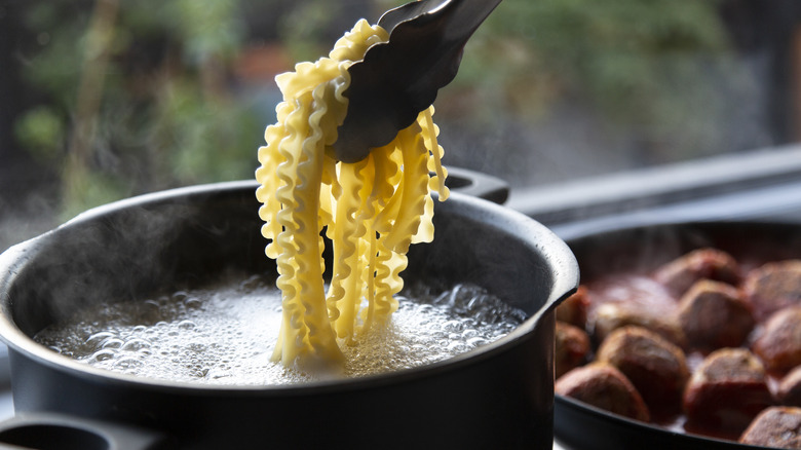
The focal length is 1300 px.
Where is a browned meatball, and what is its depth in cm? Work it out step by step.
Pixel: (726, 391)
Edge pixels: (688, 428), (758, 361)
Size in the image = sqrt((758 - 688)**2 + (428 - 361)**2) = 97 px
True size ~ 4.3 cm
Depth = focal length * true size / size in the image = 1300 * 4.3 / 97 = 57.6 cm
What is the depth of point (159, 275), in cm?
54.7
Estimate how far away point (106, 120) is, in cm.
74.0
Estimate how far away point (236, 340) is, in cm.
49.9
